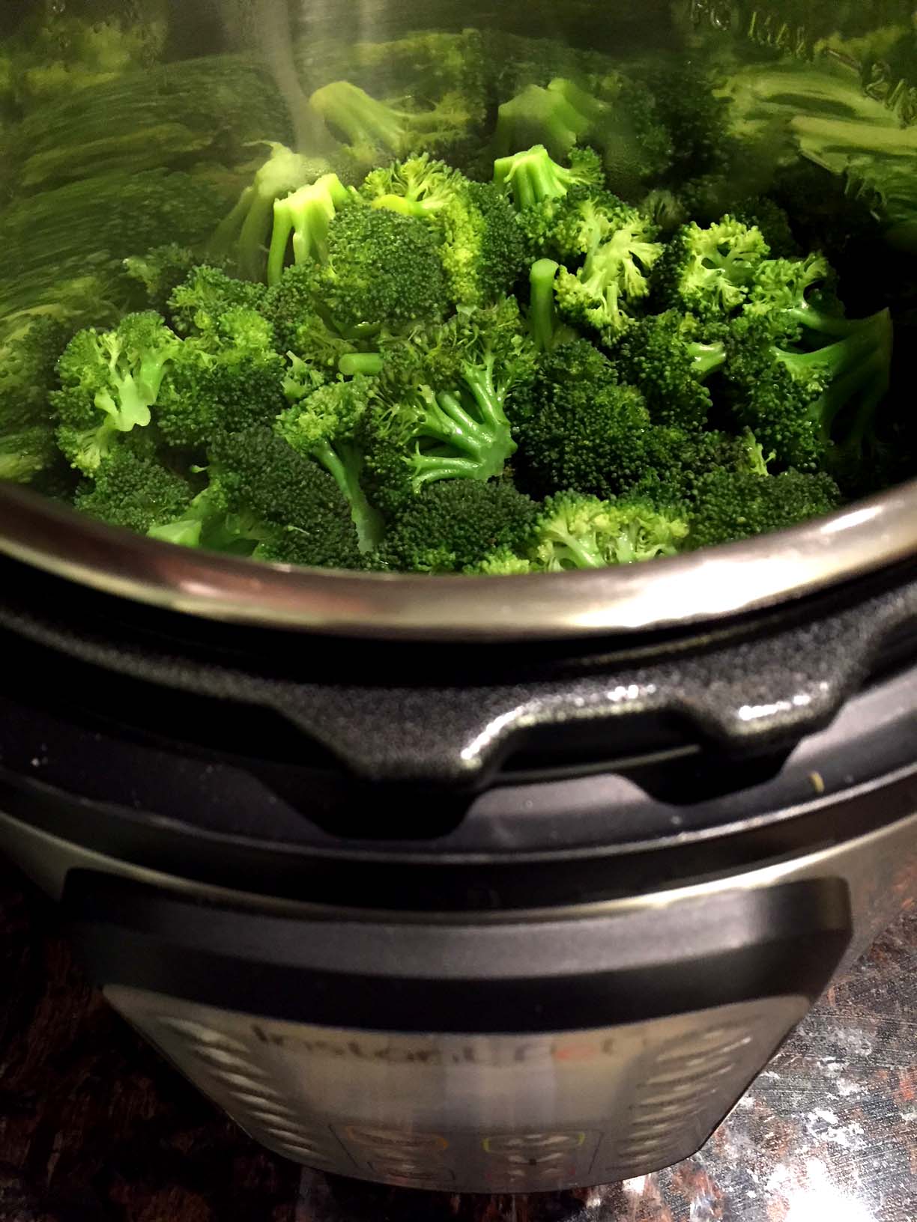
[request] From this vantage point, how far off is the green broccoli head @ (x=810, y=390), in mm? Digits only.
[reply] 375
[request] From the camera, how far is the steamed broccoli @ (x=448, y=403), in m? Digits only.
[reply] 0.381
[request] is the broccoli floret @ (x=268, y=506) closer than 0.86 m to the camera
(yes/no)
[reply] Yes
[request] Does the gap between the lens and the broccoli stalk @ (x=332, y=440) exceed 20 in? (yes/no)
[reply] No
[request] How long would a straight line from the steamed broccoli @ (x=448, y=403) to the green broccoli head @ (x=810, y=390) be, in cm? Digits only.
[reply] 9.4
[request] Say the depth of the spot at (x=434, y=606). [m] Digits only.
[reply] 0.224
